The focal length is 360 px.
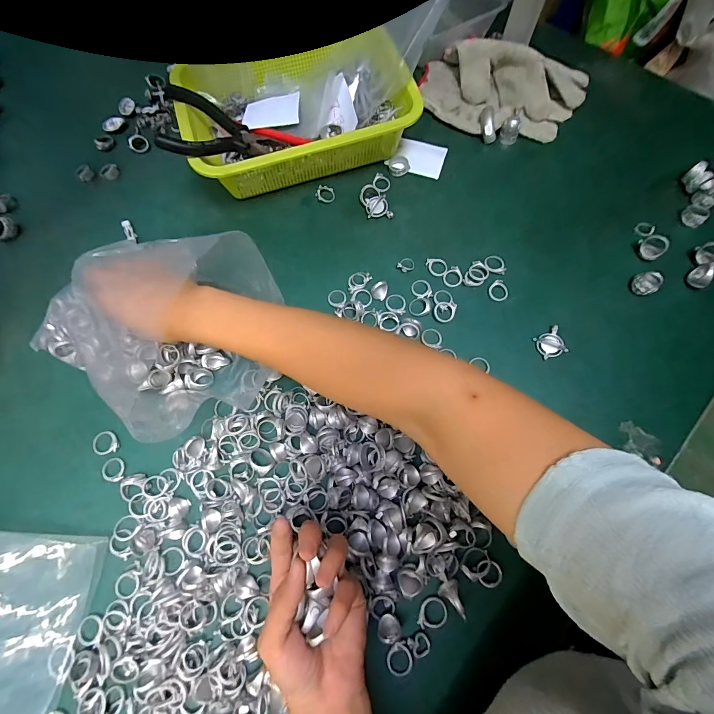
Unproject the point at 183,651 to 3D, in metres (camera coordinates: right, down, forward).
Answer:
(-0.144, 0.245, 0.298)

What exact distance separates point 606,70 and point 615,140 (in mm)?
132

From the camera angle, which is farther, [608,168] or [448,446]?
[608,168]

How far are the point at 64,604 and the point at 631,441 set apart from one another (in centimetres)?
54.1

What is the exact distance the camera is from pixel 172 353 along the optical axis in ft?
1.214

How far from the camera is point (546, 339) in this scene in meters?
0.379

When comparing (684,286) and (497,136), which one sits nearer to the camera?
(684,286)

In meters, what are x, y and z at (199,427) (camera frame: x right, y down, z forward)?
(-0.160, 0.071, 0.363)

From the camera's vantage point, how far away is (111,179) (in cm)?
47.2

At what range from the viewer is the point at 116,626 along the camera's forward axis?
30.9 centimetres

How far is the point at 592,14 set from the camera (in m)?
1.173

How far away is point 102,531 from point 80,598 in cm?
5.5

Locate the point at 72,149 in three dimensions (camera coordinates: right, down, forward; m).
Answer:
(-0.385, -0.281, 0.487)

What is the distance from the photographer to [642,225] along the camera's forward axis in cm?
43.1

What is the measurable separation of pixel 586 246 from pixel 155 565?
0.569 meters

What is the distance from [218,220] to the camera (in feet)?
1.440

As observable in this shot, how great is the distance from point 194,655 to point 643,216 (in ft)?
2.155

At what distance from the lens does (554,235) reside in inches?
17.27

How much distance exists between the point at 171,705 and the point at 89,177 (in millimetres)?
580

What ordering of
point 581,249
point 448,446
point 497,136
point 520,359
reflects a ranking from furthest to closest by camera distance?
1. point 497,136
2. point 581,249
3. point 520,359
4. point 448,446

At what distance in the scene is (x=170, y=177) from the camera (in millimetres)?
464

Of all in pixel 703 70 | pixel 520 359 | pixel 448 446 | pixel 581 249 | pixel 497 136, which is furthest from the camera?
pixel 703 70

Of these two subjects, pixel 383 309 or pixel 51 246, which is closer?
pixel 383 309
